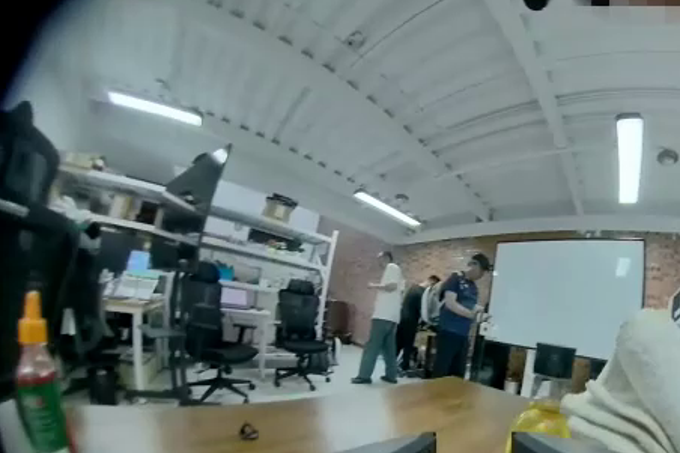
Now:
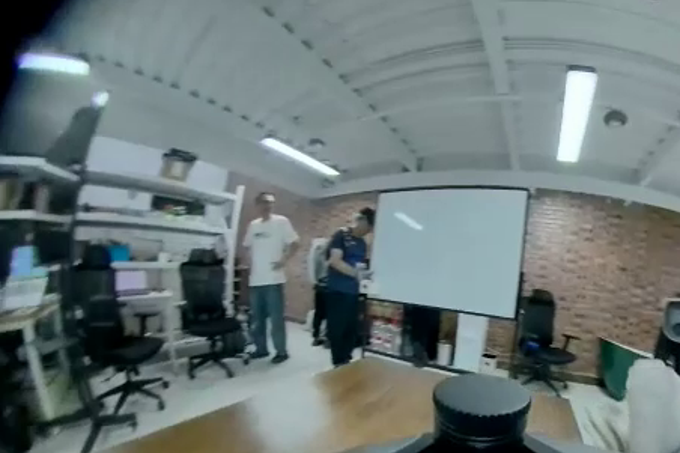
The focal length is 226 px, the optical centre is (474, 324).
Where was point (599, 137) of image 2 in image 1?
[655, 176]
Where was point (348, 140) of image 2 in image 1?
[427, 195]
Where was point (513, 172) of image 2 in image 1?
[578, 217]
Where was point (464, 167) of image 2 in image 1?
[531, 216]
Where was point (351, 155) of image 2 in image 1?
[431, 208]
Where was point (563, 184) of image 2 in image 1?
[627, 224]
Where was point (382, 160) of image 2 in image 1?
[458, 212]
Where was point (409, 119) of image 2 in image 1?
[480, 175]
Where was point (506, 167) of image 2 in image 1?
[571, 213]
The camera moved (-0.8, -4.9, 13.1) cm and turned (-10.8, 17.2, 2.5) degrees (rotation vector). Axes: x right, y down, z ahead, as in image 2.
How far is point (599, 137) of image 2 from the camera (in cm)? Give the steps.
In image 1: (655, 176)
Lens distortion: too large to triangulate
Estimated depth ~ 193.1 cm
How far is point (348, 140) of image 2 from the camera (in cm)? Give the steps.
In image 1: (427, 195)
Lens distortion: too large to triangulate
Estimated depth ~ 241.2 cm
